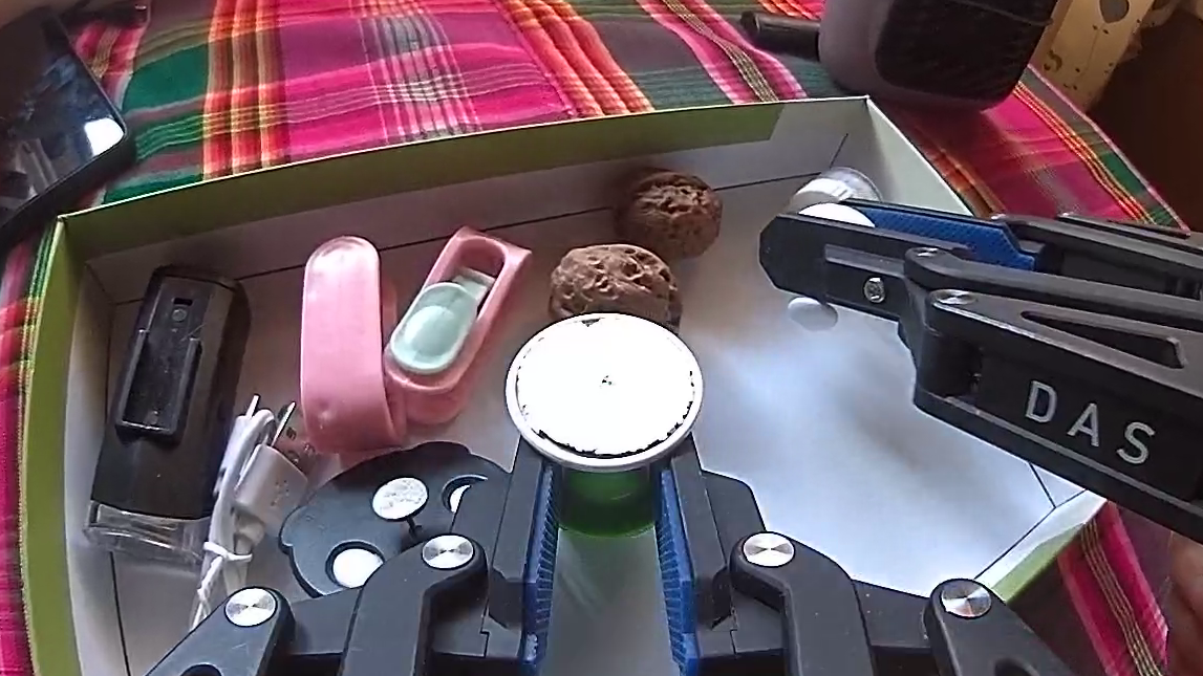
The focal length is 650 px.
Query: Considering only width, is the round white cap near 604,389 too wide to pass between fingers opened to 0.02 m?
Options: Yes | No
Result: Yes
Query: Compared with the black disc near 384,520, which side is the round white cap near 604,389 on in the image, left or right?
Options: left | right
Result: right
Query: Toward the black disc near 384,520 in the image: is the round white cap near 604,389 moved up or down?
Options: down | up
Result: down
